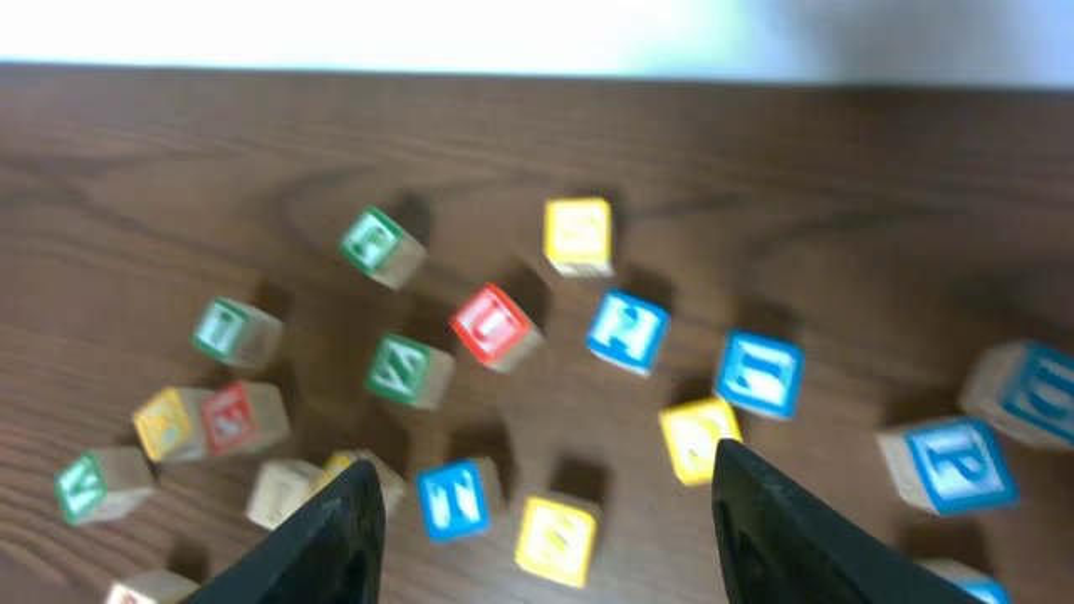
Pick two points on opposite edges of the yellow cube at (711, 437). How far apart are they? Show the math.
True size ≈ 3.0 cm
Edge pixels: (670, 450), (739, 430)
Apparent size = sqrt((739 - 670)^2 + (450 - 430)^2) = 72 px
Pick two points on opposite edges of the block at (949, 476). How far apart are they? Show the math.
True size ≈ 3.5 cm
Edge pixels: (939, 419), (956, 512)
Apparent size = sqrt((956 - 939)^2 + (512 - 419)^2) = 95 px
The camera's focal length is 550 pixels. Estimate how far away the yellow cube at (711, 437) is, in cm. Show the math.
Depth = focal length * true size / apparent size = 550 * 3.0 / 72 = 22.9 cm
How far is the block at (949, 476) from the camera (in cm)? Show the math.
Depth = focal length * true size / apparent size = 550 * 3.5 / 95 = 20.3 cm
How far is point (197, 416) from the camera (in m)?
0.306
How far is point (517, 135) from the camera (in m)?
0.323
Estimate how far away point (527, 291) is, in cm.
29.9
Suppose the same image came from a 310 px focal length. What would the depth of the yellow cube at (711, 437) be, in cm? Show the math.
Depth = focal length * true size / apparent size = 310 * 3.0 / 72 = 12.9 cm
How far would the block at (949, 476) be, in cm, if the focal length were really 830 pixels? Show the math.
Depth = focal length * true size / apparent size = 830 * 3.5 / 95 = 30.6 cm
